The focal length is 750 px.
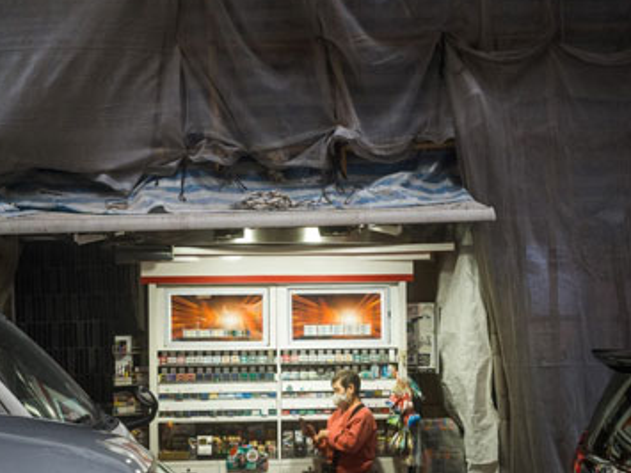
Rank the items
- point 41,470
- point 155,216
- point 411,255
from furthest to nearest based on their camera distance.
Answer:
point 411,255 > point 155,216 > point 41,470

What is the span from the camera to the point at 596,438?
4140 millimetres

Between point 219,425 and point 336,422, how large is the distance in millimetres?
1312

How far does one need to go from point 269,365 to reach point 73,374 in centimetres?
216

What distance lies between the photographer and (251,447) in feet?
22.9

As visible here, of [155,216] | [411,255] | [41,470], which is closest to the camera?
[41,470]

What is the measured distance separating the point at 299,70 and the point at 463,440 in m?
3.56

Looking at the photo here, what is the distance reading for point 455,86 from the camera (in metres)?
6.30

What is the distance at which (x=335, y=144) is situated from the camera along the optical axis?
633cm

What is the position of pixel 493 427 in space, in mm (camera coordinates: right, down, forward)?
(1493, 1610, 6274)

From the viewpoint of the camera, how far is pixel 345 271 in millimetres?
7172

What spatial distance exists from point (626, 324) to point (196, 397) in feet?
12.7

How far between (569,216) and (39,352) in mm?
4217

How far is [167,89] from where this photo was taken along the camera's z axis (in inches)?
245

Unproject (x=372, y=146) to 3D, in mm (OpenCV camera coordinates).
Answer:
(469, -741, 6240)

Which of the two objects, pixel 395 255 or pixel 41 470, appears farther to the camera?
pixel 395 255

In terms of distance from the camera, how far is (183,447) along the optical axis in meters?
7.06

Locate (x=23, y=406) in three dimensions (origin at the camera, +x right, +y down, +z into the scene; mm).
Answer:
(-1520, 885, 3838)

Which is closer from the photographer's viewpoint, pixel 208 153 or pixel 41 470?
pixel 41 470

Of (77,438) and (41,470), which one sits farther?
(77,438)

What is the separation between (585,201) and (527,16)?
161 cm

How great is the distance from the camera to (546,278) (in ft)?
20.2

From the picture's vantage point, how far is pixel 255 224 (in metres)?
5.90
